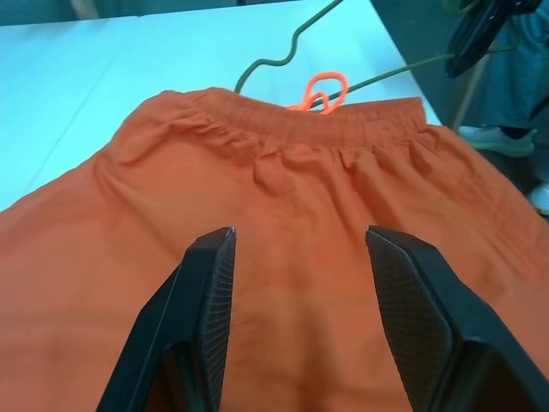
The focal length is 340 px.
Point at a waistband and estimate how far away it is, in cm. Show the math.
Location: (371, 124)
Opposite edges: (207, 113), (425, 124)
Apparent span = √((425 - 207)² + (124 - 113)²) = 218 px
Physical span ≈ 18.3 cm
Depth = focal length · physical span / apparent span = 340 · 18.3 / 218 = 28.5 cm
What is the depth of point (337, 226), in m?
0.228
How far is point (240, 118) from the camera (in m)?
0.292
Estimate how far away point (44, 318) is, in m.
0.199
